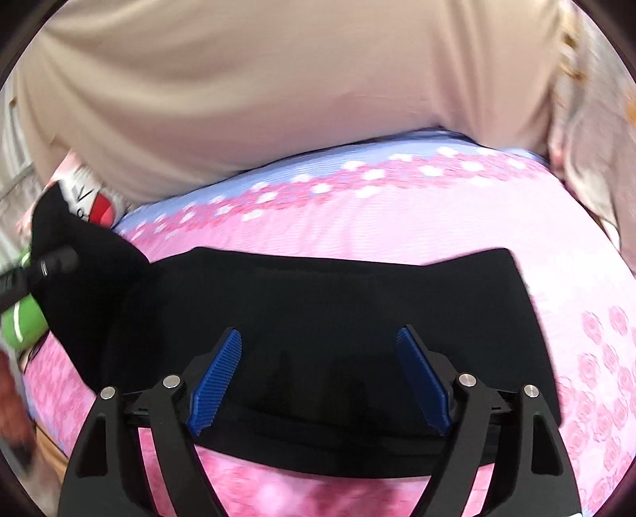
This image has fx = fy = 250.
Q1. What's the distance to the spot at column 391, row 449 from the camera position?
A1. Its depth is about 11.3 centimetres.

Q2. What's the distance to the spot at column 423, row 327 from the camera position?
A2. Its depth is about 16.6 centimetres.

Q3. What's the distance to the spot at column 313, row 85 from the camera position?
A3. Its depth is about 32.4 centimetres.

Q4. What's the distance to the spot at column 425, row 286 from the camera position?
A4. Its depth is about 19.1 centimetres.

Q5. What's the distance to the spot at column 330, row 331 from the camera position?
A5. Its depth is about 18.3 centimetres.

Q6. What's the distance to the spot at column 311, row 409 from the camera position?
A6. Its depth is about 14.3 centimetres.

